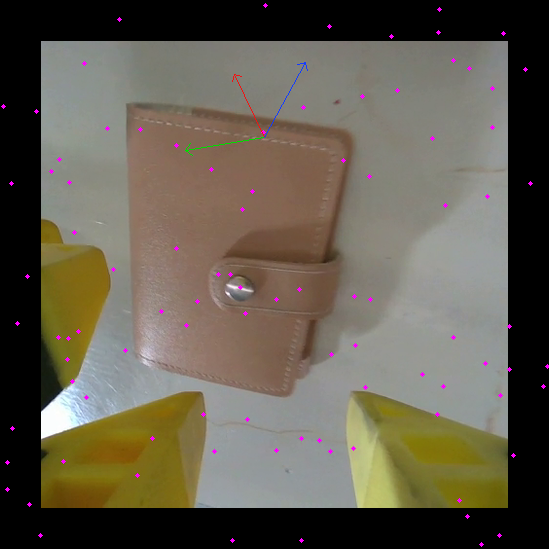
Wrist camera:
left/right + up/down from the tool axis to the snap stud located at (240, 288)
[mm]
12 mm to the left / 8 mm up

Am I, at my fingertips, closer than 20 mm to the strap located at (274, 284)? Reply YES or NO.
NO

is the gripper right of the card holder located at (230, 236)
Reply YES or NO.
YES

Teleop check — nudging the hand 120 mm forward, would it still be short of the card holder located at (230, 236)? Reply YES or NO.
NO

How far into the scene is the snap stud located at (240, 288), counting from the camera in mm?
132 mm

